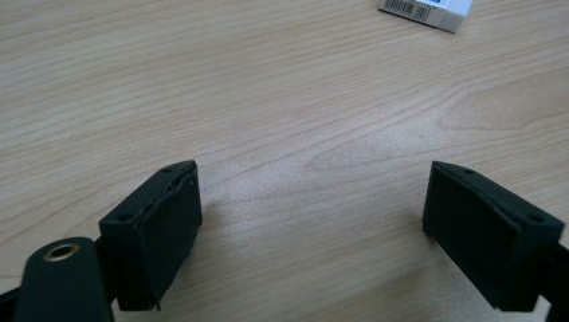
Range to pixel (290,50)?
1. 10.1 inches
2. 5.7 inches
2

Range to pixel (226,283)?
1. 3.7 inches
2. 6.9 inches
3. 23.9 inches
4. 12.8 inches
1

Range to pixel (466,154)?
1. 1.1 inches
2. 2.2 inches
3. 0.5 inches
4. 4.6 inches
4

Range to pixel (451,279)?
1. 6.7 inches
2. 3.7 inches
2

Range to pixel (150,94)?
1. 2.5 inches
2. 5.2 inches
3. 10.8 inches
2

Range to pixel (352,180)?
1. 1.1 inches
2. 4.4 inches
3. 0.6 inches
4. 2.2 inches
2

